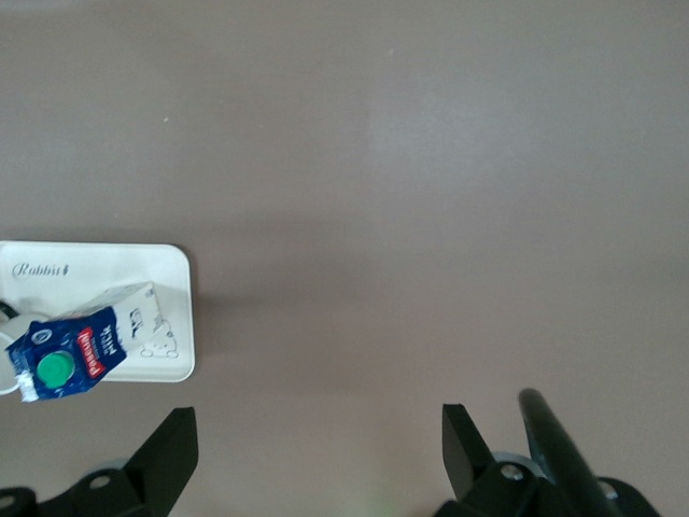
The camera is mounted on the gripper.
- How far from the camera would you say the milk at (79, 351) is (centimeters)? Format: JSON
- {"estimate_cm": 46.3}
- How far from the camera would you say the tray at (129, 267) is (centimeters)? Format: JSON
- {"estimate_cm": 62.5}
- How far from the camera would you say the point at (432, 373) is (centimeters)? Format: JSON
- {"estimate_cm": 65.9}
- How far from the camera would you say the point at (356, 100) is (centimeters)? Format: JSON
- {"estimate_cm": 57.8}
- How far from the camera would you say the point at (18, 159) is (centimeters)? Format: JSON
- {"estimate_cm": 60.1}
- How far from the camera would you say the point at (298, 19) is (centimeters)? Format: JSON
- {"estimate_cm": 55.8}
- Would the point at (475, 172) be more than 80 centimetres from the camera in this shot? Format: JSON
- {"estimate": false}
